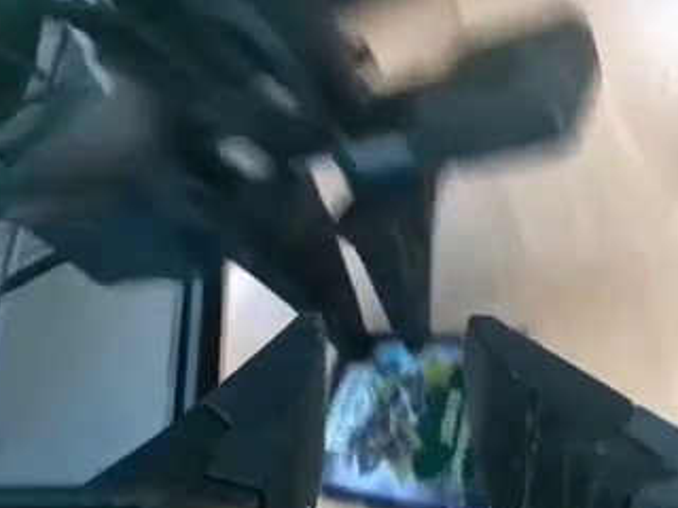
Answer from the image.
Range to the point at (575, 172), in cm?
Around 25.2 cm.

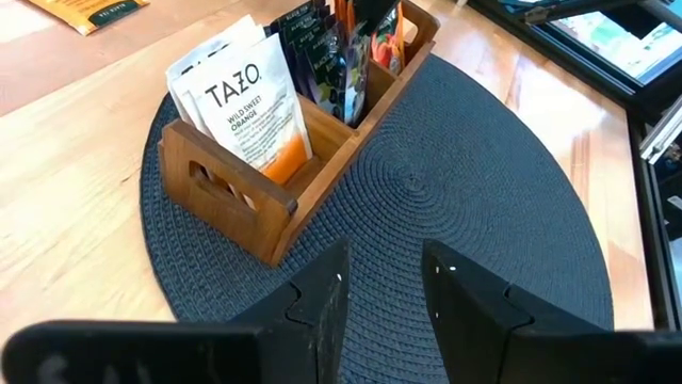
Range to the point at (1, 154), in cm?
Around 18.3 cm.

